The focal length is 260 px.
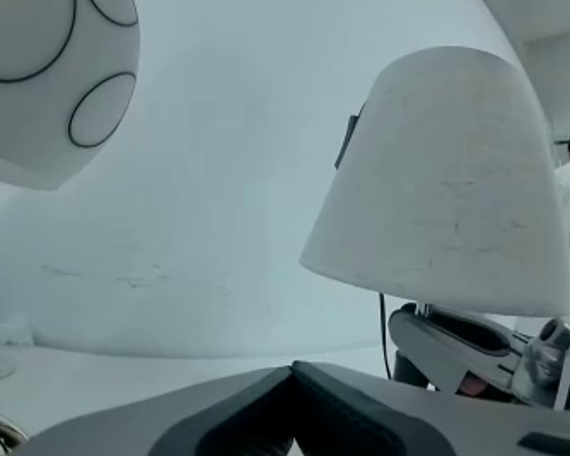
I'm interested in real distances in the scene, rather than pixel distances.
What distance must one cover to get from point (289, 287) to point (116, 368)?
1.019 feet

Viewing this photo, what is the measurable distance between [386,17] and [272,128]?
1.647 feet

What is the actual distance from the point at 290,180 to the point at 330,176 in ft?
0.280

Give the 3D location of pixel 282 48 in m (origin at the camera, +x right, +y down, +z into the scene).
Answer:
(-0.007, -0.335, 0.428)

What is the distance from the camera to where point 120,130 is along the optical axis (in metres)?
0.325

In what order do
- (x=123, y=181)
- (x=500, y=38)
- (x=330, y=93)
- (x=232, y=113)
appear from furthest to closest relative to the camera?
(x=500, y=38), (x=330, y=93), (x=232, y=113), (x=123, y=181)

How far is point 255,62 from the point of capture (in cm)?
40.7

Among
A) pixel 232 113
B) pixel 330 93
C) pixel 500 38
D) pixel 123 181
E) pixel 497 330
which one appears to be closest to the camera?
pixel 497 330

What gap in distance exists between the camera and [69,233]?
303 millimetres

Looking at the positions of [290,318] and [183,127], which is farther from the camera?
[290,318]

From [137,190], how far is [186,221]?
0.084 meters

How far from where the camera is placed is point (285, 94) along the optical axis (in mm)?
436

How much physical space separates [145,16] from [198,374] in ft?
1.907

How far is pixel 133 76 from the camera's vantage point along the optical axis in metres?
0.099

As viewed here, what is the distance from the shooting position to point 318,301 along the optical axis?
1.577 ft

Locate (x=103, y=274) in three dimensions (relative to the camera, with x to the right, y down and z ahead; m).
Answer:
(-0.260, 0.064, 0.324)

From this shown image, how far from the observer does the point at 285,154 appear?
0.441 m

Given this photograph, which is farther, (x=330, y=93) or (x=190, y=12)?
(x=330, y=93)

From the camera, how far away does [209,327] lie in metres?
0.393

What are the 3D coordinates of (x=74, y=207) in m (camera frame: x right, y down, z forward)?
(-0.293, -0.030, 0.304)

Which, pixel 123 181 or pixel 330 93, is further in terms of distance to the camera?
pixel 330 93

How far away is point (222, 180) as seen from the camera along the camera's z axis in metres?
0.395

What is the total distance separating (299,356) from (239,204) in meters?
0.308
